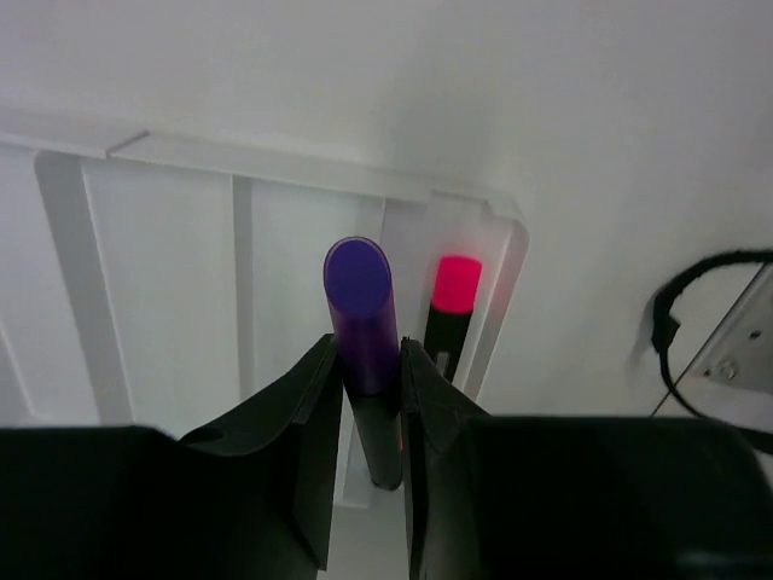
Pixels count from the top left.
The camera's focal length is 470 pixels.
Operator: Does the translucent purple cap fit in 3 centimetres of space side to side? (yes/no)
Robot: Yes
